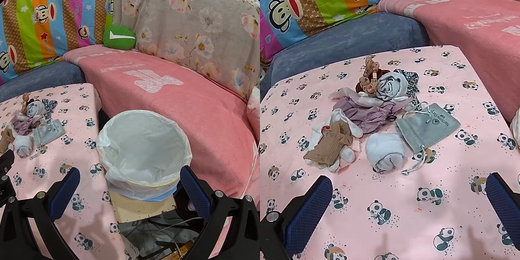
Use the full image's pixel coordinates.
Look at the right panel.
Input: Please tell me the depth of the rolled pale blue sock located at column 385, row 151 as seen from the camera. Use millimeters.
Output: Estimated at 253 mm.
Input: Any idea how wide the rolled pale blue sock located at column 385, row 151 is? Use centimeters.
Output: Around 5.7 cm across.
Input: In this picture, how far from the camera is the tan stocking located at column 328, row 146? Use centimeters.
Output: 27.6 cm or so.
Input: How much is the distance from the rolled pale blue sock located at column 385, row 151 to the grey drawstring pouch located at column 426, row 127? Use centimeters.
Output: 9.3 cm or so.
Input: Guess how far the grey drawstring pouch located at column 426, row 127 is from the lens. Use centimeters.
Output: 31.5 cm.
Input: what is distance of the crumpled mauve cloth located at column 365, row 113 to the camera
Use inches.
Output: Approximately 12.5 in.
